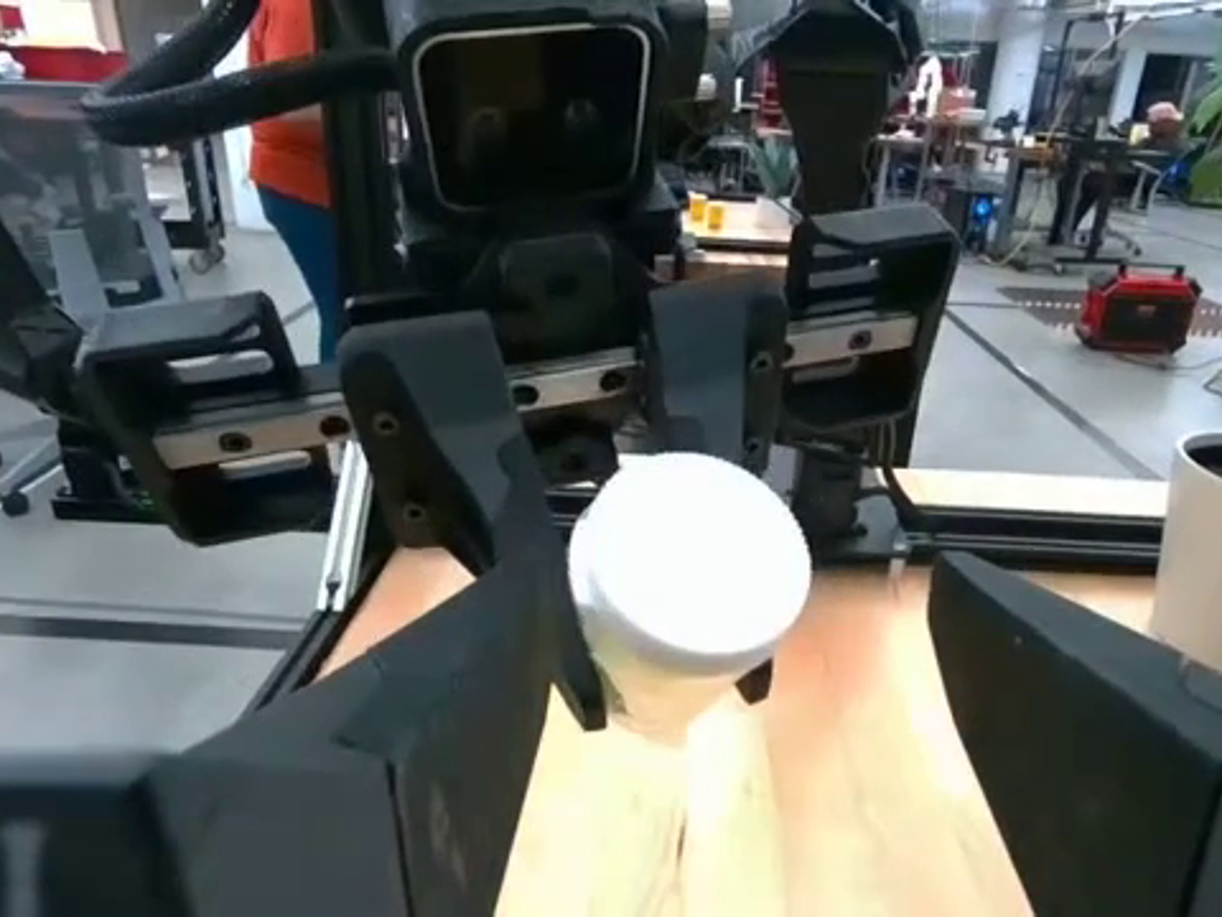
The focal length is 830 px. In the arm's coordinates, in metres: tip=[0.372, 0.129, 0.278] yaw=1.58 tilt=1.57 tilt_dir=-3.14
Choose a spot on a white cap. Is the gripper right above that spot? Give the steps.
White cap: pixel (693, 571)
Spot straight below the gripper: (746, 595)
Gap right in the image ≈ -0.008 m
Gap up in the image ≈ -0.015 m (measured parallel to the ground, though from here the point appears above the landing spot)
Image right, in the arm's axes = (cos(yaw), sin(yaw)) = (cos(1.58), sin(1.58)) = (-0.009, 1.000)
Image up, in the arm's axes = (-sin(yaw), cos(yaw)) = (-1.000, -0.009)
Move = gap right × image right + gap up × image up = -0.008 × (-0.009, 1.000) + (-0.015) × (-1.000, -0.009) = (0.015, -0.008) m
Target = tip + move = (0.372, 0.129) + (0.015, -0.008) = (0.387, 0.121) m
Distance to move = √(0.015² + (-0.008)²) = 0.017 m
Lined up (within 0.02 m)? 0.017 < 0.02, so yes
